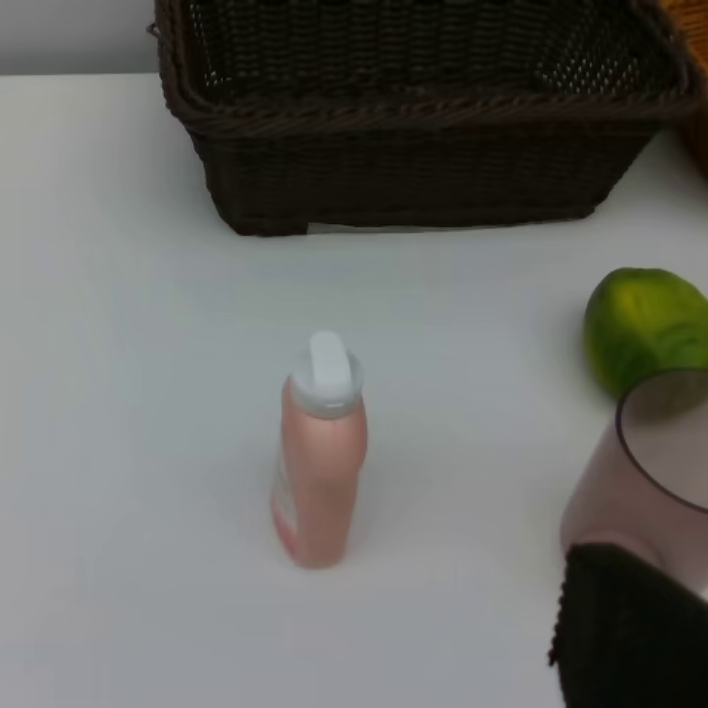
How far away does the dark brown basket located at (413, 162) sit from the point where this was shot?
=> The camera is 48.6 cm from the dark brown basket located at (413, 162).
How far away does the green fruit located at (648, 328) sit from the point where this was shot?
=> The camera is 43.4 cm from the green fruit located at (648, 328).
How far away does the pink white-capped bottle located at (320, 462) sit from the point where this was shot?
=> The camera is 34.3 cm from the pink white-capped bottle located at (320, 462).
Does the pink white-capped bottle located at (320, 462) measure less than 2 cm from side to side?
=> No
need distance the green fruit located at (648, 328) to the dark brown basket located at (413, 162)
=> 14.7 cm or so.
